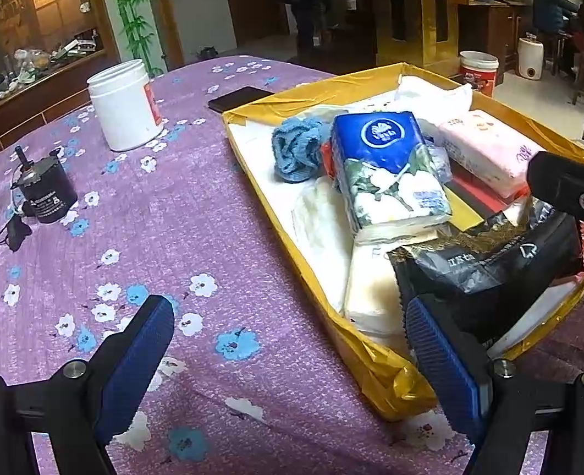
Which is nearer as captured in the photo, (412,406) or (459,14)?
(412,406)

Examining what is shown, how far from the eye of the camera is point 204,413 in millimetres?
151

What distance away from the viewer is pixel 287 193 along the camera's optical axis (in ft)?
0.910

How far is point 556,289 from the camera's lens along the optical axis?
153 millimetres

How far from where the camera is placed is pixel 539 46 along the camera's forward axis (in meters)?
2.220

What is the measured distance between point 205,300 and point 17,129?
1244 mm

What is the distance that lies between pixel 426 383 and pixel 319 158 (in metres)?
0.194

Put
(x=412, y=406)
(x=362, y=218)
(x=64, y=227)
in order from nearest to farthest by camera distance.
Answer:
(x=412, y=406) < (x=362, y=218) < (x=64, y=227)

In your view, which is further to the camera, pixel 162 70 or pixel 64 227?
pixel 162 70

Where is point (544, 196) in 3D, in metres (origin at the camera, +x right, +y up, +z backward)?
(0.099, 0.014, -0.106)

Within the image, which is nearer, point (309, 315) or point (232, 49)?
point (309, 315)

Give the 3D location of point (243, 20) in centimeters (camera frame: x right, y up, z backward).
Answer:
(-72.5, 319.1, -425.7)

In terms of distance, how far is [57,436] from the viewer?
47 mm

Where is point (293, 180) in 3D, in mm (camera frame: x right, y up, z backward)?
(1, 48, -283)

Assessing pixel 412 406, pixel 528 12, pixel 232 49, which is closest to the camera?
pixel 412 406

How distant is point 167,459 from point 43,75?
52.63 inches

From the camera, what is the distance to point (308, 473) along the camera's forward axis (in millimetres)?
123

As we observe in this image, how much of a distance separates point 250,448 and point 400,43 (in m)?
2.366

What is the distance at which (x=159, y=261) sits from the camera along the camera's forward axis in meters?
0.242

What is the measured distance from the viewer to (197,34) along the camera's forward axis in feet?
13.057

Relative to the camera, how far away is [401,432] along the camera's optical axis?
0.428ft

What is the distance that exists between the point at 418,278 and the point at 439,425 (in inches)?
2.84

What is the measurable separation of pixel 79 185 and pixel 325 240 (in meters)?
0.317
